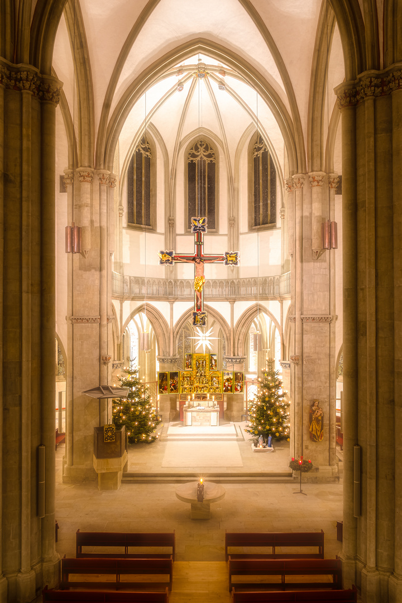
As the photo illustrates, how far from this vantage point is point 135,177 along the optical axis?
21.7m

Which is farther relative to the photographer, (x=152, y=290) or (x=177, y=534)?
(x=152, y=290)

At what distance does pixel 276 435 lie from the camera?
16797mm

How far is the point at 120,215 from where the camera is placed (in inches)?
800

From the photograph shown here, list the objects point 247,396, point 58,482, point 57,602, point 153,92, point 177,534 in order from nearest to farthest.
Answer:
point 57,602, point 177,534, point 58,482, point 153,92, point 247,396

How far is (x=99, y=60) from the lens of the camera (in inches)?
521

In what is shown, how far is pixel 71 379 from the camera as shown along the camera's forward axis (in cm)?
1362

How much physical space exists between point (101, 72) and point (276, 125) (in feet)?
26.3

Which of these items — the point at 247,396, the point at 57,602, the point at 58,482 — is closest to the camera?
the point at 57,602

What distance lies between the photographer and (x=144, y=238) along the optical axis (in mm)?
21281

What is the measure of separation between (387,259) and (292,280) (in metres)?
6.98

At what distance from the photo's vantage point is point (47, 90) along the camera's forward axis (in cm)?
772

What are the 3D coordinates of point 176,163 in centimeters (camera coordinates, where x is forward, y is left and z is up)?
(2250, 113, 645)

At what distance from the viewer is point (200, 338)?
618 inches

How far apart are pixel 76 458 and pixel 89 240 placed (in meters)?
6.08

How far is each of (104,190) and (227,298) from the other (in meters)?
9.19

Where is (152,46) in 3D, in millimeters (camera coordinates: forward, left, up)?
(14086, 1428, 7451)

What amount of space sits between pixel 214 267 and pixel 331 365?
31.5 feet

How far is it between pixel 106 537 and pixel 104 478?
4684 millimetres

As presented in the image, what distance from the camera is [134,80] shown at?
14.3 m

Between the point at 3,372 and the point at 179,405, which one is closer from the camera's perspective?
the point at 3,372

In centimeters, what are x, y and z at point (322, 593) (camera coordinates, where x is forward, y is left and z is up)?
(665, -168, -403)

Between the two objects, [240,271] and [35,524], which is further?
[240,271]
